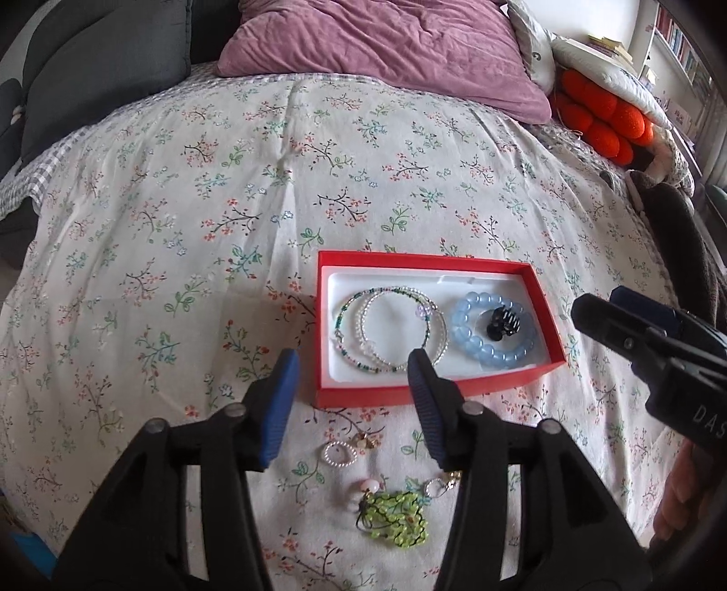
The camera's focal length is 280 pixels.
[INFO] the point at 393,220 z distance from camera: 28 centimetres
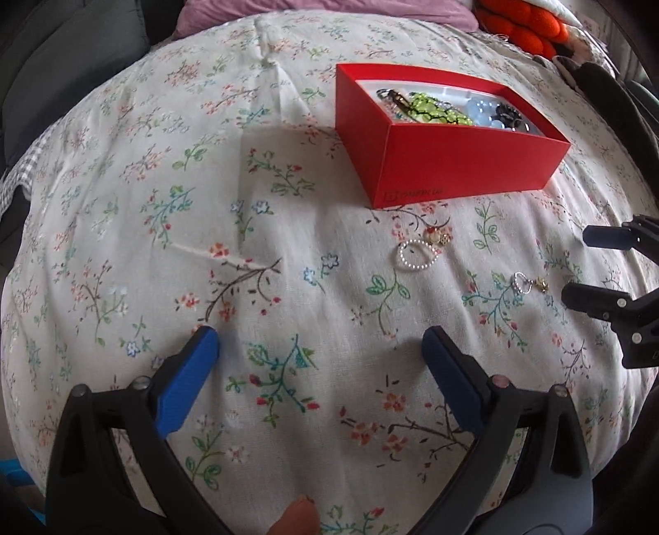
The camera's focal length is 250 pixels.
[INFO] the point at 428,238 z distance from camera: 14 centimetres
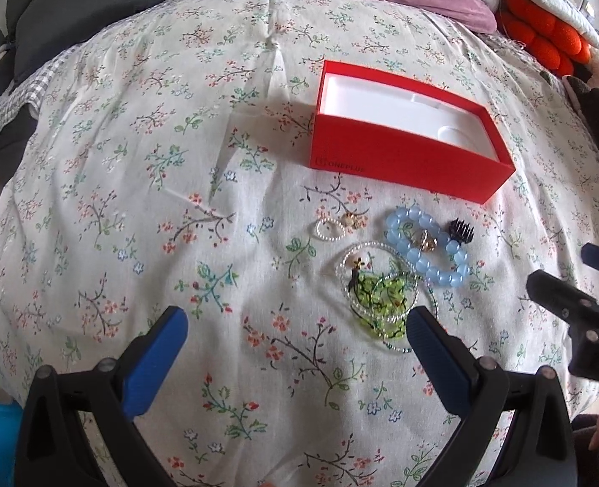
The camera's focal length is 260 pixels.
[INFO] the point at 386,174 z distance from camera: 20 centimetres
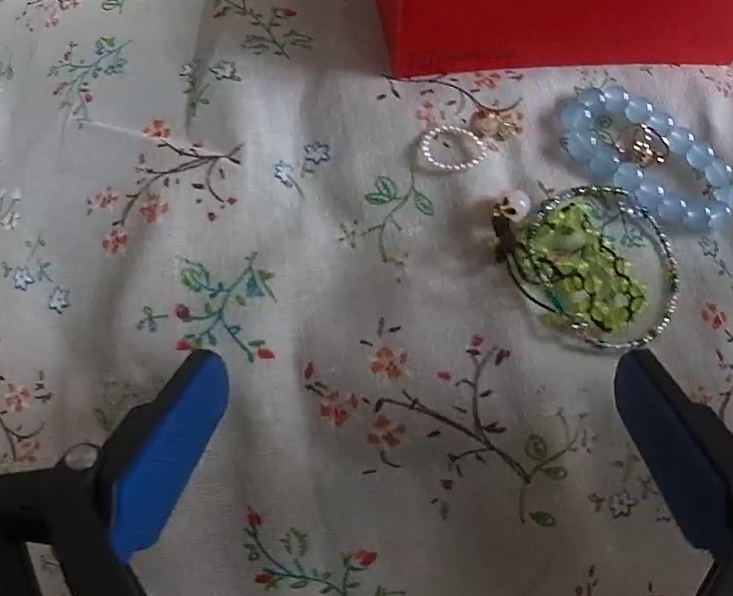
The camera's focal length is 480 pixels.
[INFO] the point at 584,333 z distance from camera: 14 centimetres
